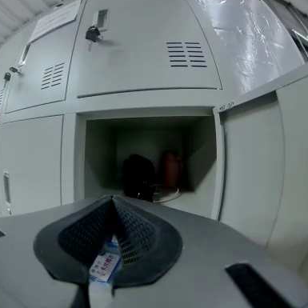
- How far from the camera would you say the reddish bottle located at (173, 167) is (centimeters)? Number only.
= 50.9
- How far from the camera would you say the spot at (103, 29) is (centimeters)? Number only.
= 16.9
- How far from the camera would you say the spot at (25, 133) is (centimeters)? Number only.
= 17.7
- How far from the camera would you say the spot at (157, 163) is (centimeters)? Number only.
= 58.6
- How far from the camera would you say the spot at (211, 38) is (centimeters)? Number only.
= 18.4
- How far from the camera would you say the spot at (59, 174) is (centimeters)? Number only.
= 18.5
